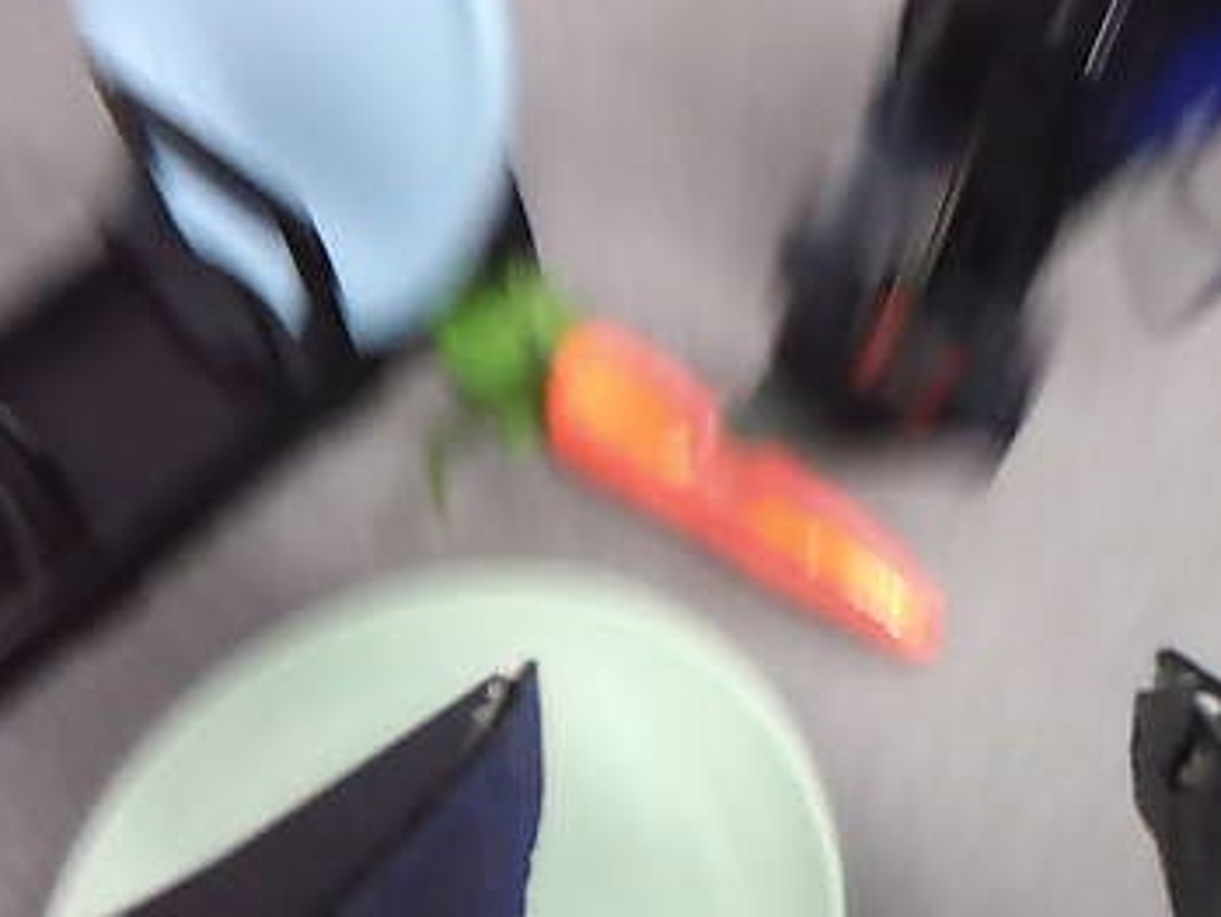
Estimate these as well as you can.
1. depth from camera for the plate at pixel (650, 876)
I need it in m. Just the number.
0.425
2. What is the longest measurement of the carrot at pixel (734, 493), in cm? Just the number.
14.4
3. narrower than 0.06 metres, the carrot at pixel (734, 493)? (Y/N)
Y
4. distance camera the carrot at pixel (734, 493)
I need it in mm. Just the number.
475
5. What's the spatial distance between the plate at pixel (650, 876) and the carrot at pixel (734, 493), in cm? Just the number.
11.3
